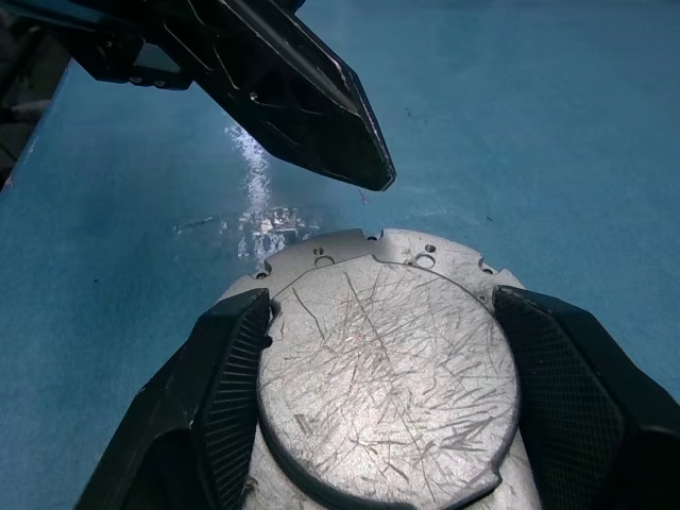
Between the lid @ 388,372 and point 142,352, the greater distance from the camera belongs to point 142,352.
